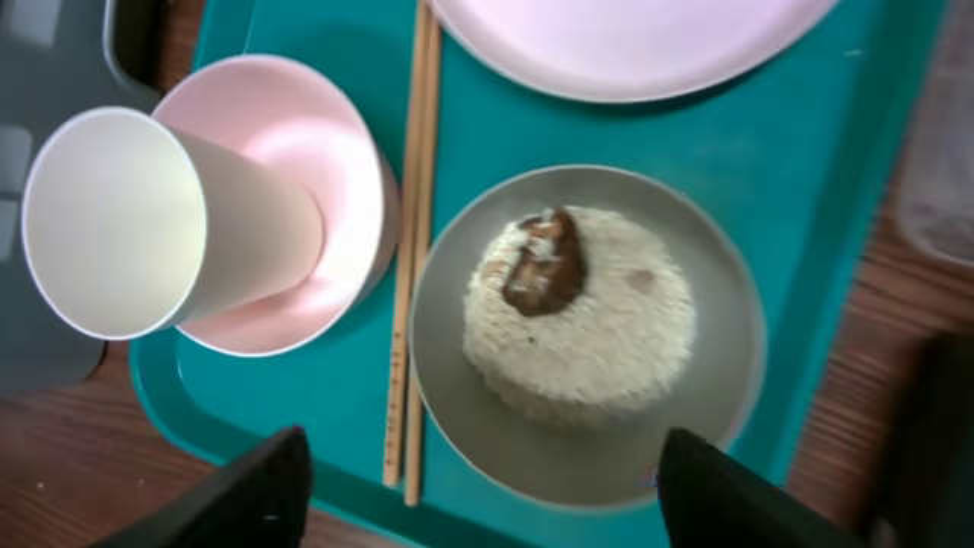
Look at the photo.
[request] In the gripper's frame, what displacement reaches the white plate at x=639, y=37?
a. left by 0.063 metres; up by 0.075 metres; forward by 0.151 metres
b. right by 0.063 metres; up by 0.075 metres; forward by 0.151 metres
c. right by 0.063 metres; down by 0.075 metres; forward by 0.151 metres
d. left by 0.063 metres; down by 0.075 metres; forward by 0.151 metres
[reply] b
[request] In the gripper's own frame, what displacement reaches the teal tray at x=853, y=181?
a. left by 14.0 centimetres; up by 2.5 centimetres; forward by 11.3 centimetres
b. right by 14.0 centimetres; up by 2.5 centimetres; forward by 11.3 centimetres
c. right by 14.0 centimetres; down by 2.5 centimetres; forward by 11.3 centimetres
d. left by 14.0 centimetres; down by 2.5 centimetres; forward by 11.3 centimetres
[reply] b
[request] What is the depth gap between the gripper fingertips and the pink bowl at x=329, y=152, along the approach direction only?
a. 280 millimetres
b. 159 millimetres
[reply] b
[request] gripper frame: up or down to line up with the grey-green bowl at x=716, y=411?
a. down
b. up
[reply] a
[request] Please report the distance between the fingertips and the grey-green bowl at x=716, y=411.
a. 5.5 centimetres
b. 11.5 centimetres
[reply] b
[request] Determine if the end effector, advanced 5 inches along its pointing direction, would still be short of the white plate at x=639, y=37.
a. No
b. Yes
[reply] b
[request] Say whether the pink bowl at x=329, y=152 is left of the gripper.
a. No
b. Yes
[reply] b
